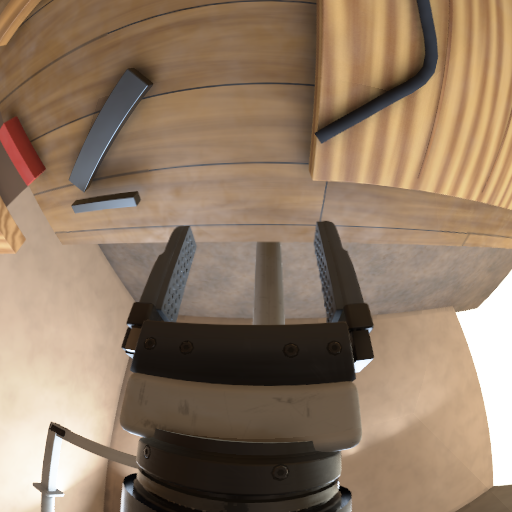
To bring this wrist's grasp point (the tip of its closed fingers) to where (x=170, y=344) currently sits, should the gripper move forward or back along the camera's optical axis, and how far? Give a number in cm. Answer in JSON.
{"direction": "back", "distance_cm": 6.4}

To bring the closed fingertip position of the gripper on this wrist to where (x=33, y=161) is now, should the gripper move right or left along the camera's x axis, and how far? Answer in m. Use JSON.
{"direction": "left", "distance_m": 0.395}

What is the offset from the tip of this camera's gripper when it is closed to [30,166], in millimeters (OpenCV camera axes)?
(-394, -145, 119)

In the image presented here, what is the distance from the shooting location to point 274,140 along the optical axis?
278 millimetres

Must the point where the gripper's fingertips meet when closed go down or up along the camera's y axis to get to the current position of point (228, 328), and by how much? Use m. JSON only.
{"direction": "down", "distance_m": 0.035}

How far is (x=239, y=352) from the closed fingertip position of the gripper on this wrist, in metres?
0.078

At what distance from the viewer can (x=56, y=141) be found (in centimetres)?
25.3

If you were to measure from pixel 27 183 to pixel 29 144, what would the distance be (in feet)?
0.239

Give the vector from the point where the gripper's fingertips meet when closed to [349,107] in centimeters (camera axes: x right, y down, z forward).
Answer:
(10.7, -15.5, 8.0)

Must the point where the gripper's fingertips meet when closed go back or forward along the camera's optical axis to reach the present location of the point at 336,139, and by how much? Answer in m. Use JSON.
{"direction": "forward", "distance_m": 0.111}

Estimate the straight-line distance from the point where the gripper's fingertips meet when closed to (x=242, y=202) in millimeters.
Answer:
233

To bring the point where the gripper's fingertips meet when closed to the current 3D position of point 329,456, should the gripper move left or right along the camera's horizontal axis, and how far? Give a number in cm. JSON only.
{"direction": "right", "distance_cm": 2.0}

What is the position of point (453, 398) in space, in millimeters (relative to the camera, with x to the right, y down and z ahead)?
(1899, 1370, 1356)

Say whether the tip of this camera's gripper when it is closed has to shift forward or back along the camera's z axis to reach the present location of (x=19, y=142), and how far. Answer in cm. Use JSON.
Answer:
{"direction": "forward", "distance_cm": 8.7}

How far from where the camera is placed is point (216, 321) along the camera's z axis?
2159 mm

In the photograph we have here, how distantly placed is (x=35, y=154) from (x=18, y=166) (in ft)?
0.133

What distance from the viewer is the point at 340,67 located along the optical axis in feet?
0.583

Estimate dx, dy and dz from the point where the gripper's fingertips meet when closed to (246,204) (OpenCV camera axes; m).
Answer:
(-0.013, -0.067, 0.224)

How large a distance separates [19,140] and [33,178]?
0.262ft

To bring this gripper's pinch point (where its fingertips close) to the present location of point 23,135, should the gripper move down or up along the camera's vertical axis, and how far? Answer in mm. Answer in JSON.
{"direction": "up", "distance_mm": 201}
